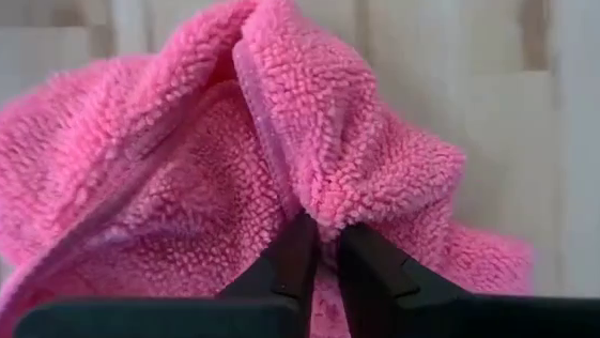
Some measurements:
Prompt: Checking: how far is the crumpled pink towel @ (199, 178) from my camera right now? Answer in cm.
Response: Roughly 10.6 centimeters.

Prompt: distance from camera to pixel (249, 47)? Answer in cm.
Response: Its depth is about 9.9 centimeters.

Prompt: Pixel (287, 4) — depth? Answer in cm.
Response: Around 10.4 centimeters.

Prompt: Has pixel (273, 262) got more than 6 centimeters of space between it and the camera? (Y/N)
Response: Y

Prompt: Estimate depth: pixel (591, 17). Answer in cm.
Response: 15.5 centimeters from the camera.

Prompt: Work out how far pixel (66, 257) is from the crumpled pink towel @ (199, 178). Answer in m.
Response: Estimated: 0.043 meters.

